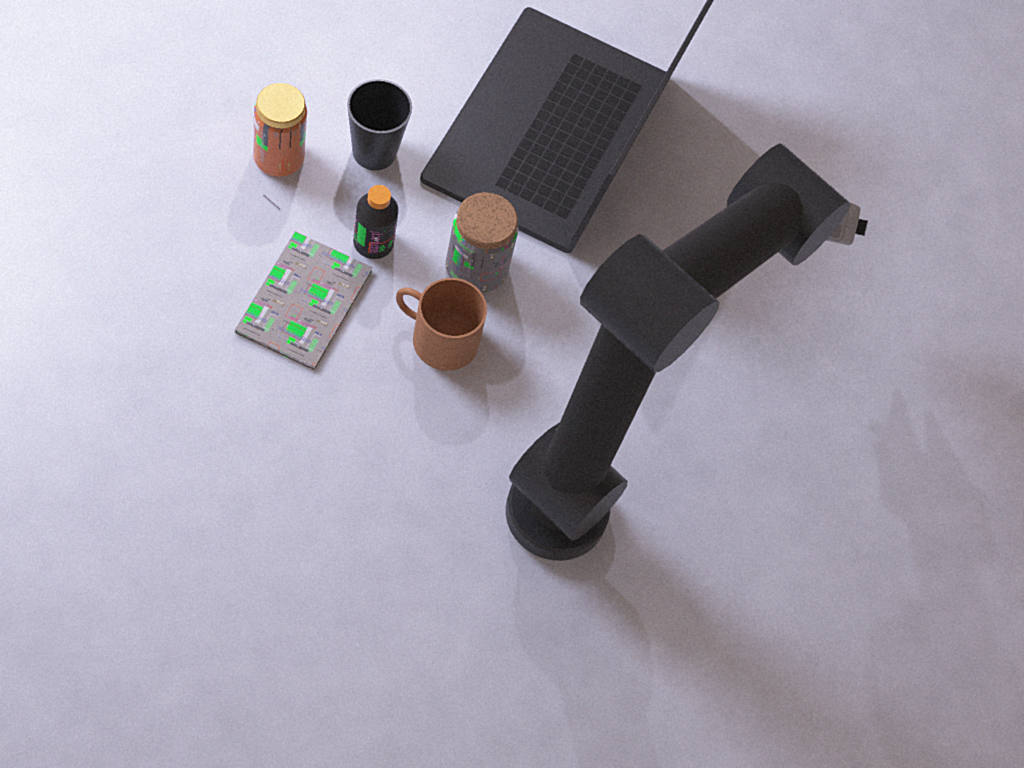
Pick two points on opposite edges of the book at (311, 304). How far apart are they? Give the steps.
Physical size ≈ 11.8 cm
Edges: (266, 278), (341, 321)
Size in the image = √((341 - 266)² + (321 - 278)²) = 86 px
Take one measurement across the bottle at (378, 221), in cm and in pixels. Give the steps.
Physical size ≈ 5.6 cm
Edges: (355, 219), (396, 224)
Size in the image = √((396 - 355)² + (224 - 219)²) = 41 px
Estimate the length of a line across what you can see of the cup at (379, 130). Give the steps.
Physical size ≈ 12.6 cm
Edges: (379, 79), (379, 169)
Size in the image = 169 - 79 = 90 px
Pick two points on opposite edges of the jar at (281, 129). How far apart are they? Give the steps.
Physical size ≈ 6.8 cm
Edges: (254, 129), (305, 129)
Size in the image = 305 - 254 = 51 px
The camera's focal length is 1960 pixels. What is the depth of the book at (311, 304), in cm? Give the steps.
Depth = focal length · physical size / size in the image = 1960 · 11.8 / 86 = 268.9 cm
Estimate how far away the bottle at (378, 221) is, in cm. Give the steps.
Depth = focal length · physical size / size in the image = 1960 · 5.6 / 41 = 267.7 cm
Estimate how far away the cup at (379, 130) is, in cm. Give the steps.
Depth = focal length · physical size / size in the image = 1960 · 12.6 / 90 = 274.4 cm
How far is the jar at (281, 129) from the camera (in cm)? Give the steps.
Depth = focal length · physical size / size in the image = 1960 · 6.8 / 51 = 261.3 cm
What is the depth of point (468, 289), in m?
2.599
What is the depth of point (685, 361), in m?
2.684
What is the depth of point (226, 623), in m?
2.434
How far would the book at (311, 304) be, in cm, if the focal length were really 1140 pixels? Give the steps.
Depth = focal length · physical size / size in the image = 1140 · 11.8 / 86 = 156.4 cm
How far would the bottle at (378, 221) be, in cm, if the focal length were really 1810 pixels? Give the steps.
Depth = focal length · physical size / size in the image = 1810 · 5.6 / 41 = 247.2 cm
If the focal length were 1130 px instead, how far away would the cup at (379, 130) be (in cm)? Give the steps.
Depth = focal length · physical size / size in the image = 1130 · 12.6 / 90 = 158.2 cm
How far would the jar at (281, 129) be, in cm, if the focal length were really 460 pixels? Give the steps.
Depth = focal length · physical size / size in the image = 460 · 6.8 / 51 = 61.3 cm
